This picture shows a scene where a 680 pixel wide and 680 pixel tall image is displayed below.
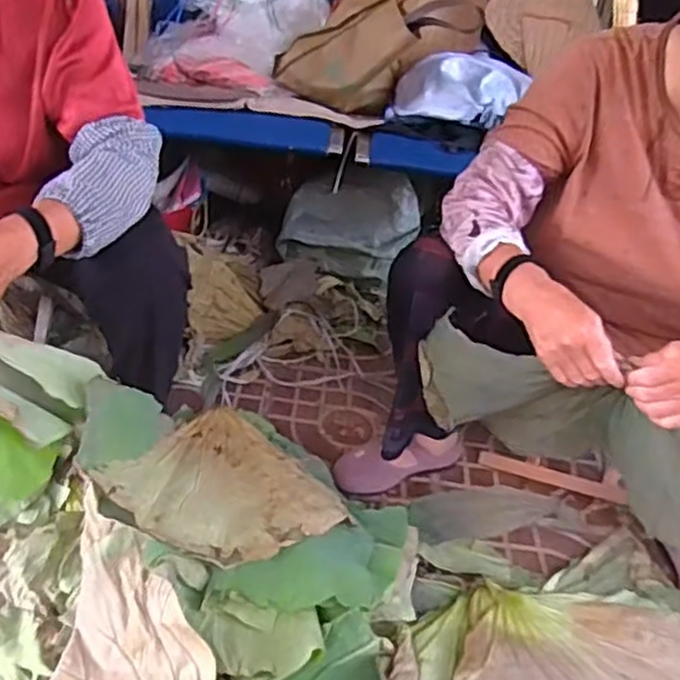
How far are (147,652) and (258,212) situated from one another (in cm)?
130.4

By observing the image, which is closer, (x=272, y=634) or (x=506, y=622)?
(x=272, y=634)

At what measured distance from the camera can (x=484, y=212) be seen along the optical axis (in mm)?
939

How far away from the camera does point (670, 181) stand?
935mm

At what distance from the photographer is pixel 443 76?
4.608 feet

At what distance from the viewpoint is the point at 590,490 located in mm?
1245

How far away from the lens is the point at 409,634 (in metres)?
0.85

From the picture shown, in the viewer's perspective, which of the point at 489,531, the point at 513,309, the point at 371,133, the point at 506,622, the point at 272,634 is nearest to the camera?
the point at 272,634

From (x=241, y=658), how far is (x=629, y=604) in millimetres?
601

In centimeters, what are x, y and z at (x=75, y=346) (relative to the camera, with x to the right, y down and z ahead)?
(-49.6, 1.0, 134.8)

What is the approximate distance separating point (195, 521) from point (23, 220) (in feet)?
1.23

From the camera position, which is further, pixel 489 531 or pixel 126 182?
pixel 489 531

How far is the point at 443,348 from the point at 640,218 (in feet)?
0.99

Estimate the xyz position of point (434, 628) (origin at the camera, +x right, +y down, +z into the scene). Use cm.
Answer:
(10.8, 33.1, 89.3)

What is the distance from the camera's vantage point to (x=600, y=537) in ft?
3.88

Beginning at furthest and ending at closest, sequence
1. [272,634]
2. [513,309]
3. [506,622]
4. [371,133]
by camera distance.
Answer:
[371,133], [506,622], [513,309], [272,634]

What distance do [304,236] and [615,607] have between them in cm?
89.2

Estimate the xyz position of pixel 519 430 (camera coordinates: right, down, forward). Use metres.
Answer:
(0.249, 0.124, 1.052)

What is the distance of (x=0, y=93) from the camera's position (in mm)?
858

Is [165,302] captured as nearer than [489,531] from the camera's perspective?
Yes

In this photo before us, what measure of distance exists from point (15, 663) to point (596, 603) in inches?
29.79

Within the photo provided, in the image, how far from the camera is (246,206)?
187.0 cm

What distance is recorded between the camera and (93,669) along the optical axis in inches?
29.35
